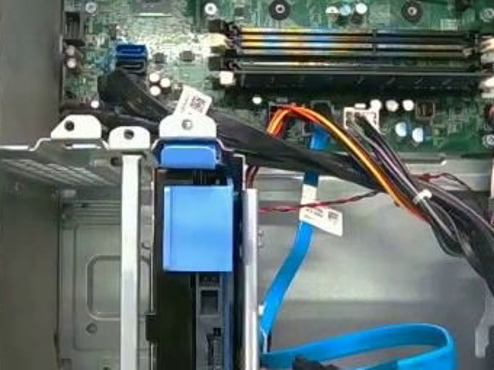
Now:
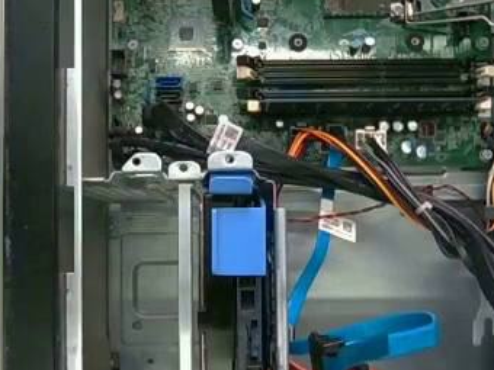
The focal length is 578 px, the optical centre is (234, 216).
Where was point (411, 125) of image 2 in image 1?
[407, 104]
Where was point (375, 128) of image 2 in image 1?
[366, 106]
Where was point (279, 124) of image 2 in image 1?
[257, 100]
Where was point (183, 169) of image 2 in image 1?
[129, 136]
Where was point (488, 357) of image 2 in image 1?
[490, 369]
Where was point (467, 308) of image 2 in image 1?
[469, 314]
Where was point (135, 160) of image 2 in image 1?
[68, 124]
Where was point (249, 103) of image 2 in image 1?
[222, 75]
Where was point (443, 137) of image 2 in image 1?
[442, 119]
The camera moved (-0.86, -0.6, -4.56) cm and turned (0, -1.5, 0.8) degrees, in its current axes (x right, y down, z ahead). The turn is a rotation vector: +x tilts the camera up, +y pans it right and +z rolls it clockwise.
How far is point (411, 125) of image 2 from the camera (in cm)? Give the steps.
In image 1: (407, 104)
Lens distortion: small
Corrected for the turn = (407, 104) rotated by (0, 1.5, -0.8) degrees = (422, 101)
Disparity in y = 101 - 125 = -24 px
Pixels from centre = 101 - 216 = -115 px
Depth = (focal length × move down - pixels from centre × move ahead) / disparity = (578 × (-0.6) - (-115) × (-4.56)) / (-24) = (-346.8 - 524.4) / (-24) = -871.2 / (-24) = 36.3 cm
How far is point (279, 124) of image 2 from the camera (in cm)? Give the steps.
In image 1: (257, 100)
Lens distortion: small
Corrected for the turn = (257, 100) rotated by (0, 1.5, -0.8) degrees = (271, 99)
Disparity in y = 99 - 124 = -25 px
Pixels from centre = 99 - 216 = -117 px
Depth = (focal length × move down - pixels from centre × move ahead) / disparity = (578 × (-0.6) - (-117) × (-4.56)) / (-25) = (-346.8 - 533.52) / (-25) = -880.32 / (-25) = 35.2 cm
